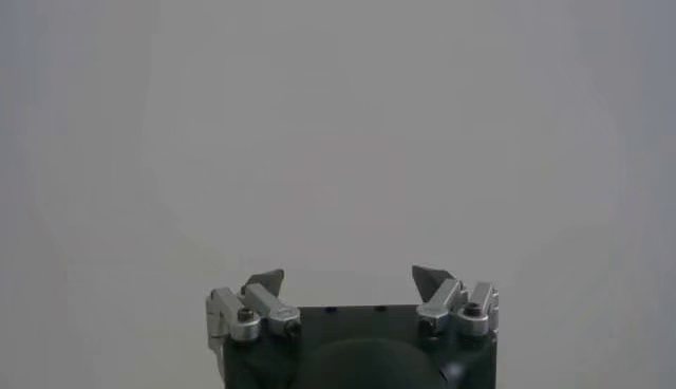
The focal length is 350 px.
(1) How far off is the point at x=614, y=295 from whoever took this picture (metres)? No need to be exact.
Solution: 0.42
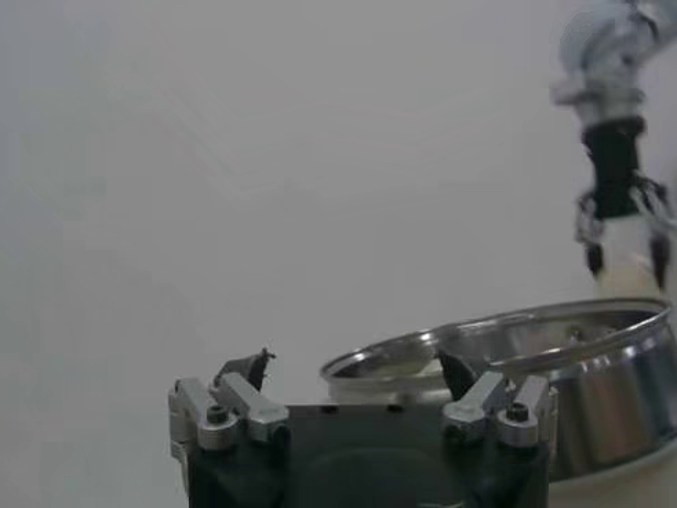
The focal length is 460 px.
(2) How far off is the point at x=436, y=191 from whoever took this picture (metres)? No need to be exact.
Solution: 0.80
